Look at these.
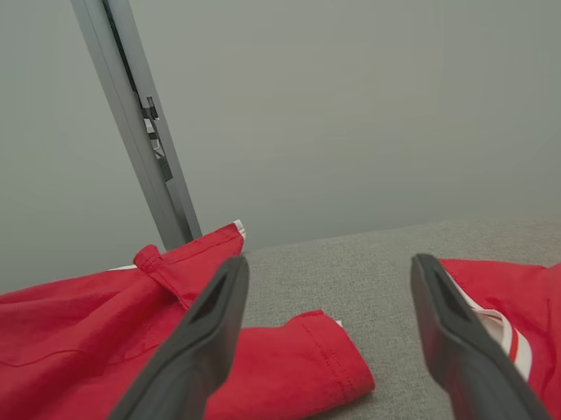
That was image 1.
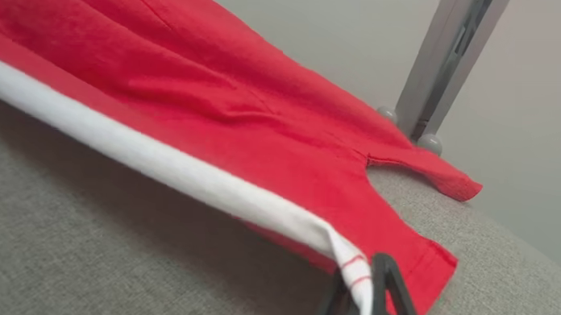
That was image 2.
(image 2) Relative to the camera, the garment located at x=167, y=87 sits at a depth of 23.7 centimetres.
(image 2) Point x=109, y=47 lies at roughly 24.5 centimetres from the camera.
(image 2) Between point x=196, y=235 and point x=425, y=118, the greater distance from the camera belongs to point x=425, y=118.
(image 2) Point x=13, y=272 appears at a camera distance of 15.8 centimetres.
